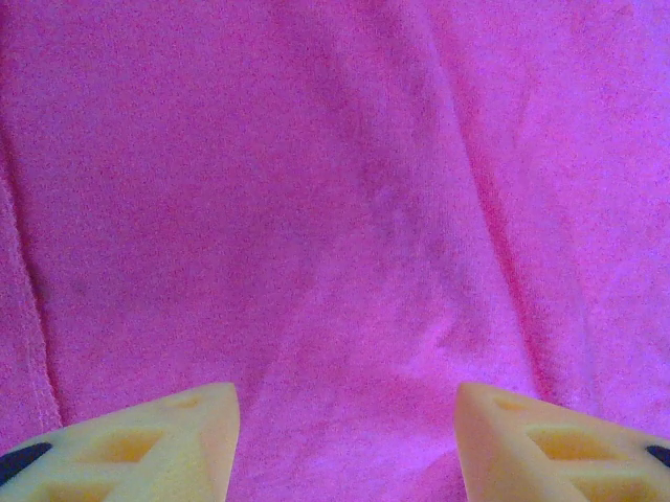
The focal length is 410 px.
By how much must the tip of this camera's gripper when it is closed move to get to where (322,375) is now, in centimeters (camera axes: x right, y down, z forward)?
(-0.7, 0.7, 4.5)

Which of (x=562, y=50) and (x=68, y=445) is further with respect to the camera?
(x=562, y=50)

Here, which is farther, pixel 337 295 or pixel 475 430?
pixel 337 295

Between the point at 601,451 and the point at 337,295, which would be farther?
the point at 337,295

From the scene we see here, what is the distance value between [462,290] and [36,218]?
13.2cm

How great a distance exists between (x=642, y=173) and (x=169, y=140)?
0.564ft

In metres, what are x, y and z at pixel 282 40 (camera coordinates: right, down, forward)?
(-0.017, -0.060, 0.116)

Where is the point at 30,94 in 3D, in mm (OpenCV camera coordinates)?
(-78, -40, 103)

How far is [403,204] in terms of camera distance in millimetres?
135

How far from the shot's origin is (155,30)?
0.352 feet

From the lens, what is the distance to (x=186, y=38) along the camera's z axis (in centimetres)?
11.0

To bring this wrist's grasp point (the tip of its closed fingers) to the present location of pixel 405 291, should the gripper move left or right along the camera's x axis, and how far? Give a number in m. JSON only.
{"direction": "right", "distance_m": 0.021}

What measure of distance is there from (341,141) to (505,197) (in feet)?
0.20

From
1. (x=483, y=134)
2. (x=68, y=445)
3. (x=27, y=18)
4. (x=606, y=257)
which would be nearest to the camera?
(x=68, y=445)

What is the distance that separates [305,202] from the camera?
126 millimetres

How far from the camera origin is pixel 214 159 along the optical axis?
117 mm

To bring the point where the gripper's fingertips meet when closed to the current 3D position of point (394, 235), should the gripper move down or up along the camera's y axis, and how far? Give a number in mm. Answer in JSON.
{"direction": "up", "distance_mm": 40}

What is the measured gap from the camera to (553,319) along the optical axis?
0.16m

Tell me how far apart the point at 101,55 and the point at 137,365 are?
3.39 inches

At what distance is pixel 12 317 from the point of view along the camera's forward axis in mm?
110

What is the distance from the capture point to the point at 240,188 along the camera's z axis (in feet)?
0.39

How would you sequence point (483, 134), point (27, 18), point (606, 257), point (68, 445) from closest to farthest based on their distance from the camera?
point (68, 445), point (27, 18), point (483, 134), point (606, 257)

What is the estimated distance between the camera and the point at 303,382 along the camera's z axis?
0.448ft

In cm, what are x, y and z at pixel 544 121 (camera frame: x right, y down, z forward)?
(7.2, -4.6, 14.4)

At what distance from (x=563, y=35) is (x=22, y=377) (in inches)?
7.91

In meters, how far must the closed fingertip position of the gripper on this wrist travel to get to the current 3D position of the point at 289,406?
0.05

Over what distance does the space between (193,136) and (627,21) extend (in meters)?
0.16
